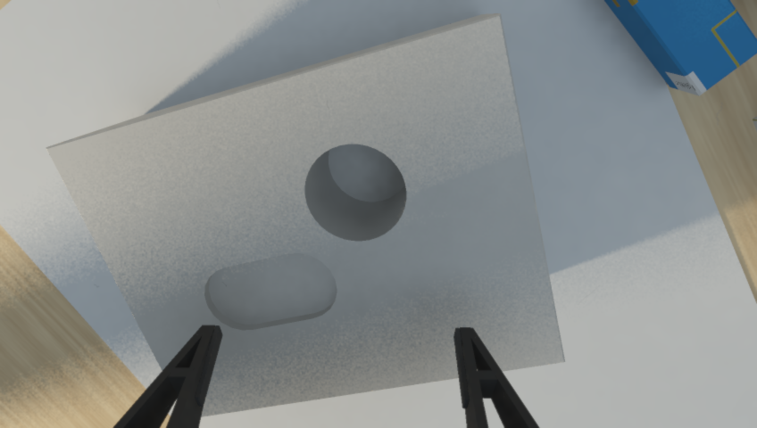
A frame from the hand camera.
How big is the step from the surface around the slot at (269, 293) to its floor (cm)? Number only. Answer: 0.3
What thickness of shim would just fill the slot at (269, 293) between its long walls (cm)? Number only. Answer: 2.4
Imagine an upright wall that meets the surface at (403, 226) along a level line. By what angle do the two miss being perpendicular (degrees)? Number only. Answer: 1
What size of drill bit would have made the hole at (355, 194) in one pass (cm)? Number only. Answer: 3.0
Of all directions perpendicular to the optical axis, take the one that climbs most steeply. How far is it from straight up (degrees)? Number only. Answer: 67
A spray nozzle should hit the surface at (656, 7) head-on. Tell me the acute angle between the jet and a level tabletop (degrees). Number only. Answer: 90
